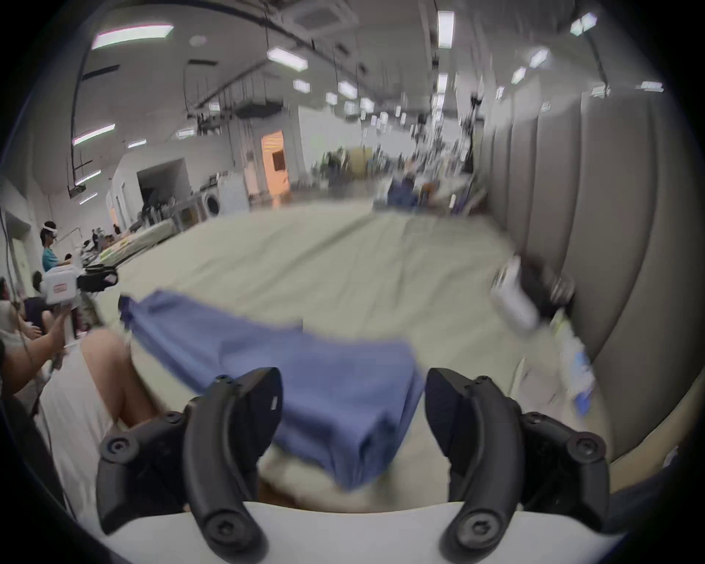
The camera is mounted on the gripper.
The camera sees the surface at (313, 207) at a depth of 48.0 inches.
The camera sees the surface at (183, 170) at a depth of 188.0 inches.
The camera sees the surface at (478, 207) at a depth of 27.1 inches.
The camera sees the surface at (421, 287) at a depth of 15.1 inches.
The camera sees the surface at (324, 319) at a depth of 13.2 inches.
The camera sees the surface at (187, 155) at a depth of 181.9 inches.
